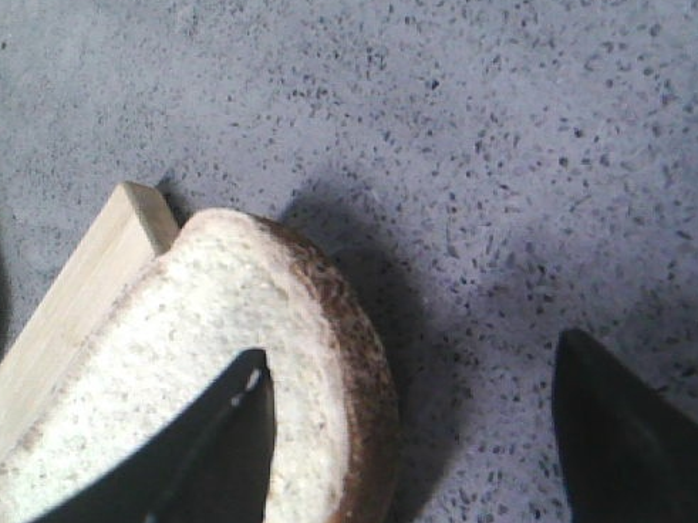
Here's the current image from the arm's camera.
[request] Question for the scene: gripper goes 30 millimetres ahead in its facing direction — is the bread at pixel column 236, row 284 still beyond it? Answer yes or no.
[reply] yes
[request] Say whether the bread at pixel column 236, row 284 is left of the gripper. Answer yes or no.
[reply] yes
